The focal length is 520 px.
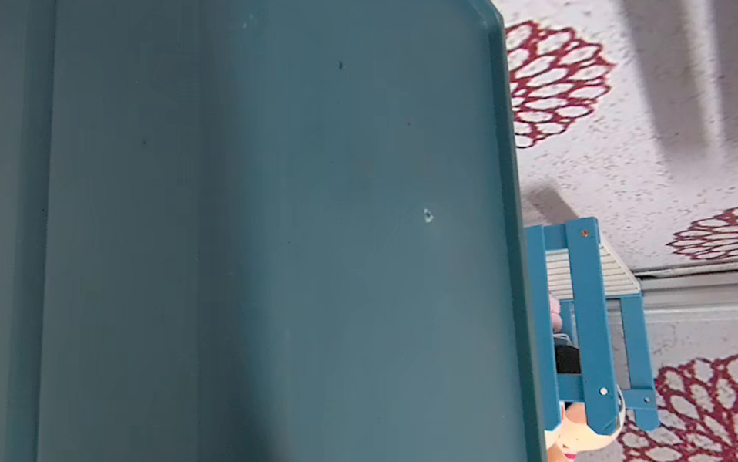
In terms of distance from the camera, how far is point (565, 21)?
1.262ft

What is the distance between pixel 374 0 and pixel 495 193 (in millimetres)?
99

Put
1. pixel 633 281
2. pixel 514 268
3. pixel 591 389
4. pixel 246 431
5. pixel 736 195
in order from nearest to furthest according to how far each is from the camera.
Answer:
pixel 246 431
pixel 514 268
pixel 591 389
pixel 736 195
pixel 633 281

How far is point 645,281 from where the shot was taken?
0.795m

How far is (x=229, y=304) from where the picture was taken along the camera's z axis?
87mm

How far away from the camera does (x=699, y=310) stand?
32.12 inches

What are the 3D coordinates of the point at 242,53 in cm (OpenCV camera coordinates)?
(-2.5, -3.3, 10.3)

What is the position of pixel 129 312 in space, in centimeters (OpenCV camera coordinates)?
(-4.9, 1.6, 9.8)

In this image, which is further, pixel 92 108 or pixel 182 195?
pixel 92 108

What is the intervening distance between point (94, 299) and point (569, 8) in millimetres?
349

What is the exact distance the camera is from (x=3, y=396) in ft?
0.392

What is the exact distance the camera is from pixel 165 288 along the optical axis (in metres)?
0.093

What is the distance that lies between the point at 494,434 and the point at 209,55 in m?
0.158

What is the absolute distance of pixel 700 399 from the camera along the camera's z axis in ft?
2.640

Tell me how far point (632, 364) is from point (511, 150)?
1.934ft

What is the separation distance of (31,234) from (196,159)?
0.072m

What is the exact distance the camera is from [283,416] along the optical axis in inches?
3.51

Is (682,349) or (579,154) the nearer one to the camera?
(579,154)

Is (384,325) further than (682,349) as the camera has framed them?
No

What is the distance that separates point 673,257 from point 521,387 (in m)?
0.546

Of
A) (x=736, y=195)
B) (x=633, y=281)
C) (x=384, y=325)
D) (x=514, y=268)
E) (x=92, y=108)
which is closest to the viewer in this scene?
(x=92, y=108)

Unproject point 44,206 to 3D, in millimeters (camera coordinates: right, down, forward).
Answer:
(-93, -8, 131)

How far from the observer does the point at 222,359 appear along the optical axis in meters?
0.085
